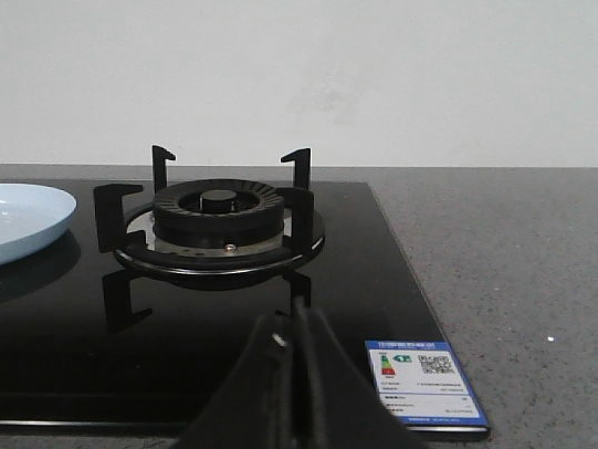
[INFO] the point at (588, 41) vs the point at (287, 312) closest: The point at (287, 312).
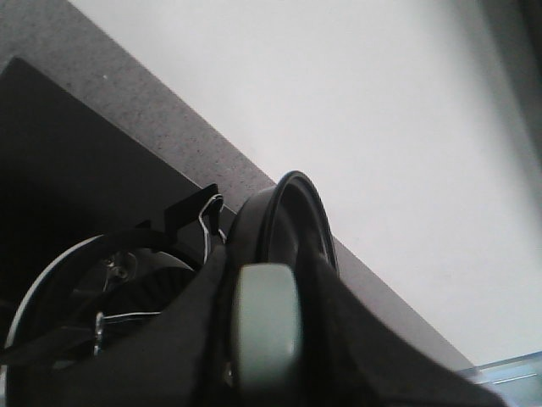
[INFO] the point at (82, 251) vs the point at (255, 129) closest: The point at (82, 251).
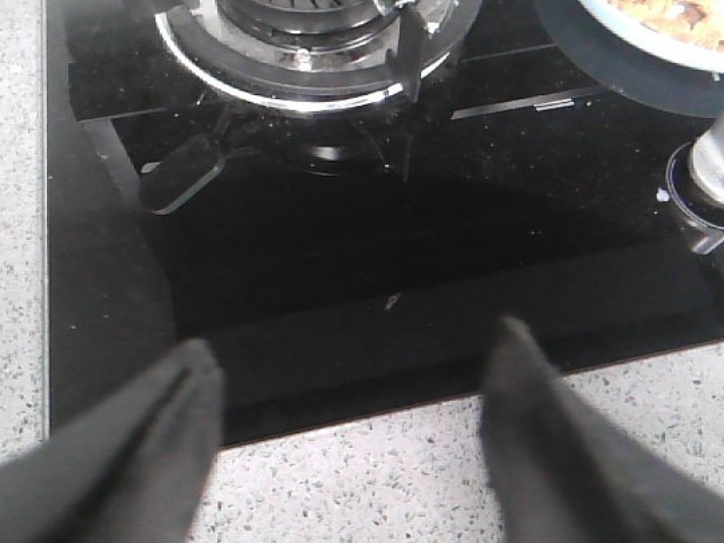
[INFO] the point at (337, 528) vs the point at (709, 248) closest: The point at (337, 528).
